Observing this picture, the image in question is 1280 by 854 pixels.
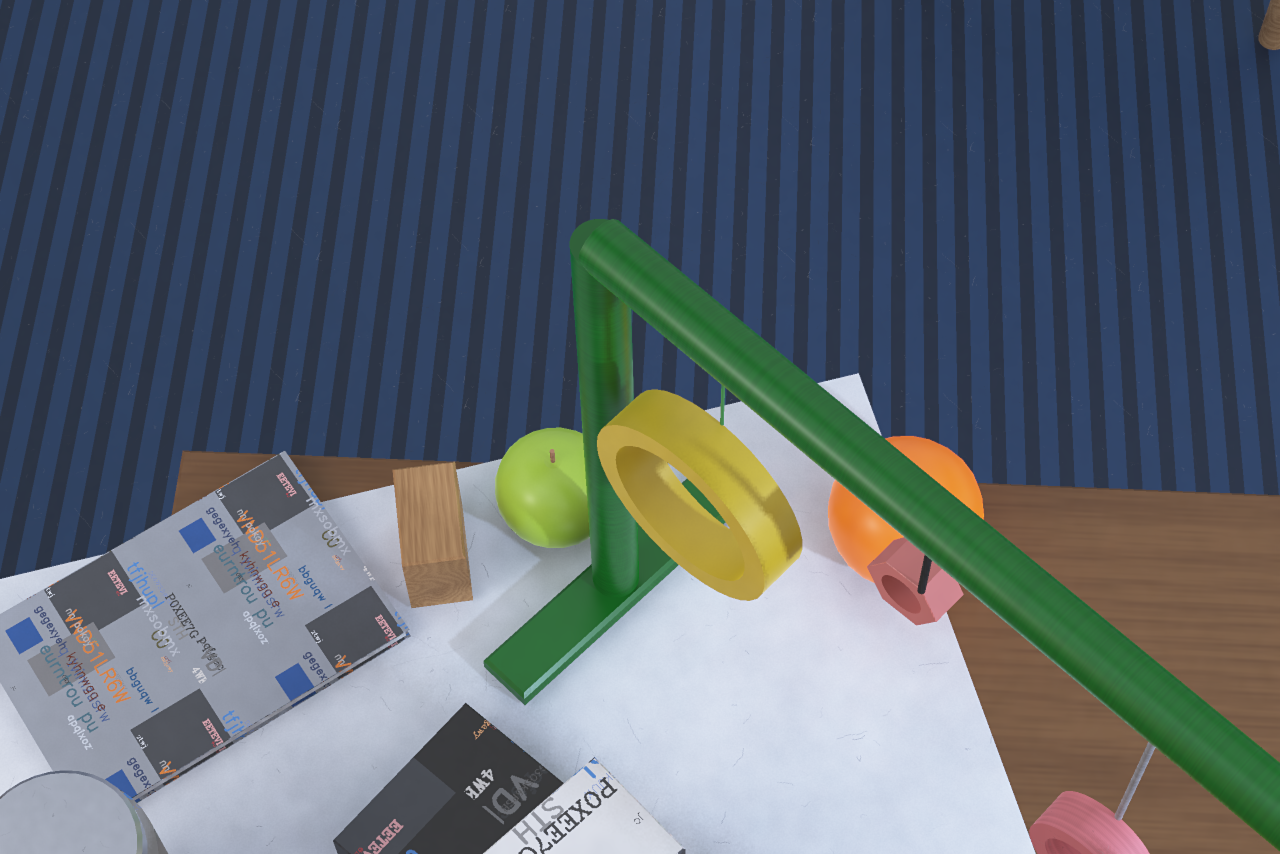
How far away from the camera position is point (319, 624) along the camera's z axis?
3.942 feet

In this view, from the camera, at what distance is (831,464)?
0.89m

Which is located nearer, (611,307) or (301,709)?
(611,307)

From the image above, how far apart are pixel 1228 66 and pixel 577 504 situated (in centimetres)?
137.9

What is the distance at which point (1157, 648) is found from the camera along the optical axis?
3.934 ft

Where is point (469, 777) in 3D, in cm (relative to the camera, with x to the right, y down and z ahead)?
(-8.3, 17.0, 113.8)

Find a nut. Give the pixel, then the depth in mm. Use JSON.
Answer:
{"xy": [904, 582], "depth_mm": 937}

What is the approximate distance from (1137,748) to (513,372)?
1.10 metres

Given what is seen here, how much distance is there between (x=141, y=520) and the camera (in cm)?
211.3

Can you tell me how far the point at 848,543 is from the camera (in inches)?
46.41

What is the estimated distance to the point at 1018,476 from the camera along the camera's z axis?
2.12m

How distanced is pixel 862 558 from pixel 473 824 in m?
0.23

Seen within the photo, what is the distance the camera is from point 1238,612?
1.21m

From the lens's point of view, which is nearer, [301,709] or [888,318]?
[301,709]

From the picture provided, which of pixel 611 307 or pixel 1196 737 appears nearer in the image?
pixel 1196 737

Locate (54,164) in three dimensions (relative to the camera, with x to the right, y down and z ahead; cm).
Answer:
(-57.7, -25.9, 231.1)

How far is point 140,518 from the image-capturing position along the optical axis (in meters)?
2.11

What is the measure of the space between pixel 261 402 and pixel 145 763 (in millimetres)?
1031
